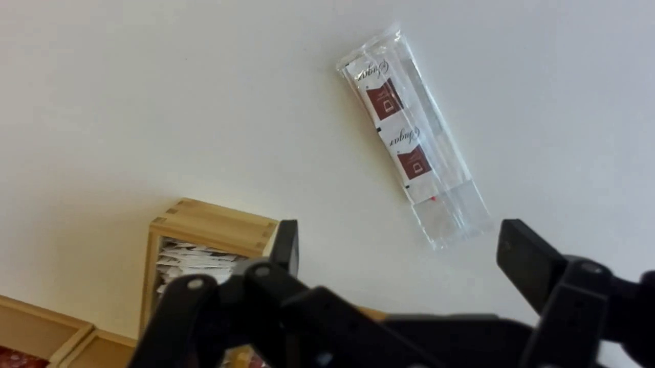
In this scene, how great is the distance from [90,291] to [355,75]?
0.346 m

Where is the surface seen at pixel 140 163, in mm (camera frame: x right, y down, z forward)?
(-172, -21, 342)

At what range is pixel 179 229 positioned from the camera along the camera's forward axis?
289 millimetres

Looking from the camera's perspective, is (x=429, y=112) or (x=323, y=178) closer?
(x=429, y=112)

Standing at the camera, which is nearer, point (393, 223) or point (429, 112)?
point (429, 112)

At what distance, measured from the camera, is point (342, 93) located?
1.006ft

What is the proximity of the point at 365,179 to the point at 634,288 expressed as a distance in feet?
0.740

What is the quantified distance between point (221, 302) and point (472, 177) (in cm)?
26.2

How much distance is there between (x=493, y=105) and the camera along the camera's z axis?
0.299 m

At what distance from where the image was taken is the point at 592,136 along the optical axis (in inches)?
11.84

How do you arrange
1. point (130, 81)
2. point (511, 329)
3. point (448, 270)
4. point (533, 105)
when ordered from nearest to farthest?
point (511, 329) → point (533, 105) → point (130, 81) → point (448, 270)

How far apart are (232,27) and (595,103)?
29.1 cm

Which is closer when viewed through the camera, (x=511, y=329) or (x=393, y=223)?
(x=511, y=329)

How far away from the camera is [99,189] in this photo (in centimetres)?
35.3

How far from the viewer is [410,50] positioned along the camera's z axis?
0.291 m

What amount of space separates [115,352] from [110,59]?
0.286 meters

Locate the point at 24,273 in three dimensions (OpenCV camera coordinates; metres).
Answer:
(-0.317, 0.091, 0.390)

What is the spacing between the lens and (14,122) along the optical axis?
1.115 feet

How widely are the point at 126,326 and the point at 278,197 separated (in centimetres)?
22.6

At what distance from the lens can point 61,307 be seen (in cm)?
39.9

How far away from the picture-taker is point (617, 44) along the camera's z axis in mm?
279

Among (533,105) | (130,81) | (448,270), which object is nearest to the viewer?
(533,105)

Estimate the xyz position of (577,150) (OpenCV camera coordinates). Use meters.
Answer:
(0.201, -0.030, 0.305)
